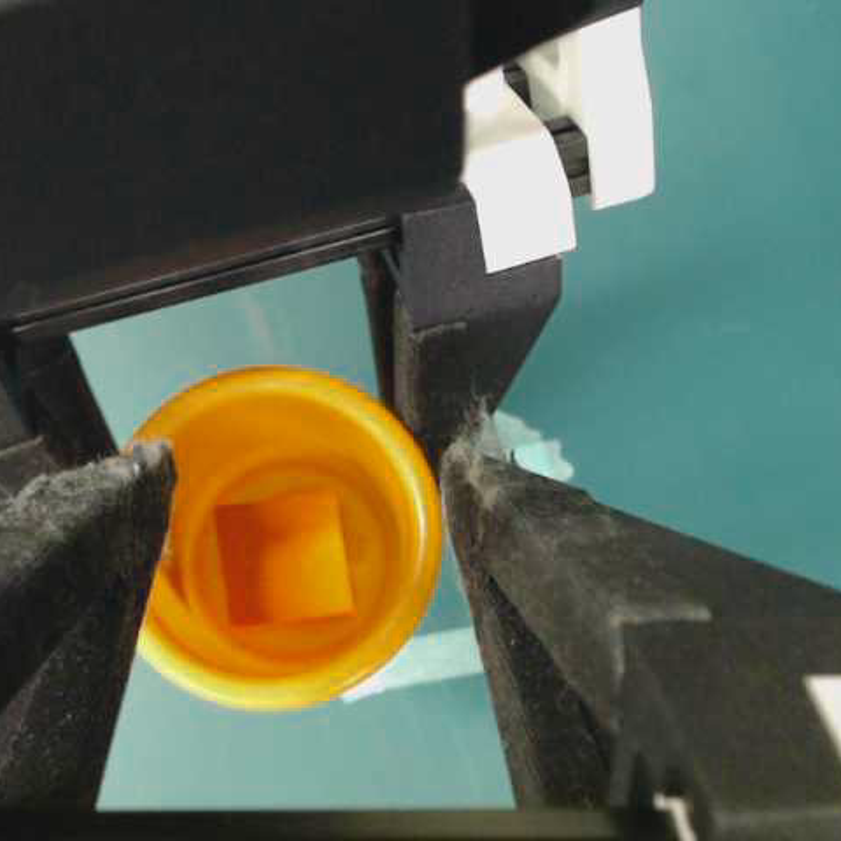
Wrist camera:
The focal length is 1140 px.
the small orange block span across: 0.9 in
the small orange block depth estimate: 7.9 in
